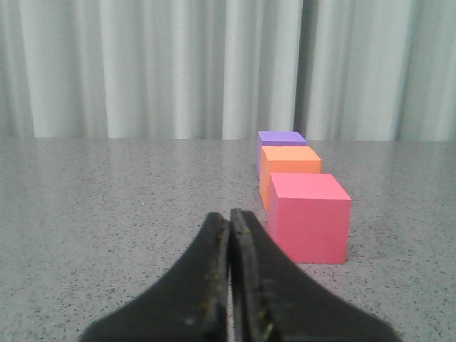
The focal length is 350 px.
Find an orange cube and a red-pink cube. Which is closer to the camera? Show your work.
Orange cube: at (296, 159), depth ~ 38.4 cm
Red-pink cube: at (309, 203), depth ~ 28.6 cm
Comparison: 28.6 < 38.4
Answer: red-pink cube
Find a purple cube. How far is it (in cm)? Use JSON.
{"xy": [268, 138], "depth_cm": 48.6}
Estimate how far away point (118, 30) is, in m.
0.67
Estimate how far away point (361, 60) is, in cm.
71.3
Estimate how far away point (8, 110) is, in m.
0.72
